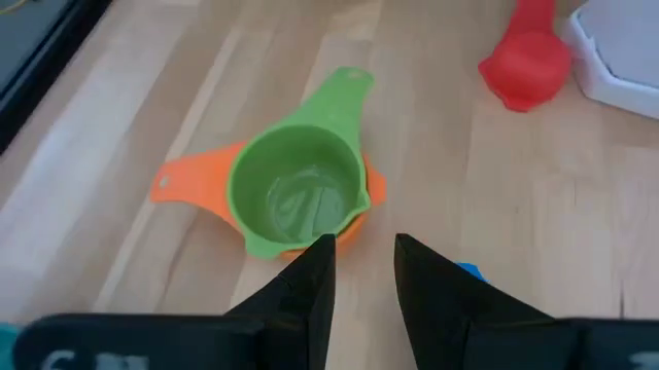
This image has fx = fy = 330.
> Are you pointing at the green cup at pixel column 299, row 195 closely enough that the miss is under 3 centimetres? (Y/N)
N.
> from the fingertips, is the orange cup at pixel column 191, row 183 under 7 centimetres away
(Y/N)
N.
